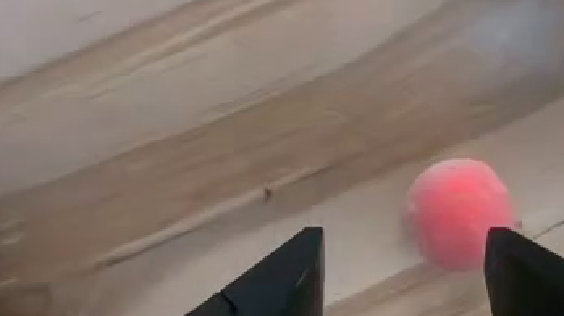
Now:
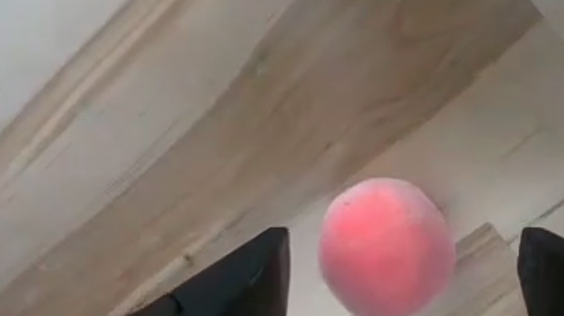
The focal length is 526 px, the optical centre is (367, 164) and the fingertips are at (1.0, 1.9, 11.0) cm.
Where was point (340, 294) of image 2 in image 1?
[425, 241]
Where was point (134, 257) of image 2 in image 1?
[214, 178]
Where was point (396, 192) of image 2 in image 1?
[484, 171]
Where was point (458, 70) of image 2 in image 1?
[536, 95]
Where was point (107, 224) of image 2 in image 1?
[202, 140]
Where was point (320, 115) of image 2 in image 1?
[430, 97]
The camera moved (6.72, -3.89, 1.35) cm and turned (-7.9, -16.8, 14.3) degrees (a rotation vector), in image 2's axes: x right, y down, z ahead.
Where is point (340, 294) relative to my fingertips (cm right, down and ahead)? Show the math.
In image 1: (425, 241)
Lens distortion: small
With the camera's turn undone = (425, 241) rotated by (7.9, 16.8, -14.3) degrees = (598, 133)
Parallax in x = 598 - 340 = 258 px
Pixels from centre = 598 - 367 = 231 px
Depth = (focal length * move right - pixels from centre * move ahead) / parallax = (526 * 6.72 - 231 * 1.35) / 258 = (3534.72 - 311.85) / 258 = 3222.87 / 258 = 12.5 cm
Right of the camera = (x - centre x) * depth / focal length = (340 - 367) * 12.5 / 526 = -0.6 cm
Down from the camera = (y - centre y) * depth / focal length = (294 - 164) * 12.5 / 526 = 3.1 cm
Offset = (right, down, depth) - fingertips = (-0.6, 3.1, 12.5) - (1.0, 1.9, 11.0) = (-1.6, 1.2, 1.5) cm
If I closed now, would that point be between the fingertips? maybe
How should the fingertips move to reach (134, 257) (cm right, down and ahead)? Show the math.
In image 1: (214, 178)
Lens distortion: small
With the camera's turn undone = (214, 178) rotated by (7.9, 16.8, -14.3) degrees = (370, 124)
Parallax in x = 370 - 134 = 236 px
Pixels from centre = 370 - 367 = 3 px
Depth = (focal length * move right - pixels from centre * move ahead) / parallax = (526 * 6.72 - 3 * 1.35) / 236 = (3534.72 - 4.05) / 236 = 3530.67 / 236 = 15.0 cm
Right of the camera = (x - centre x) * depth / focal length = (134 - 367) * 15.0 / 526 = -6.6 cm
Down from the camera = (y - centre y) * depth / focal length = (257 - 164) * 15.0 / 526 = 2.7 cm
Offset = (right, down, depth) - fingertips = (-6.6, 2.7, 15.0) - (1.0, 1.9, 11.0) = (-7.6, 0.8, 4.0) cm
If I closed now, would that point be between the fingertips? no
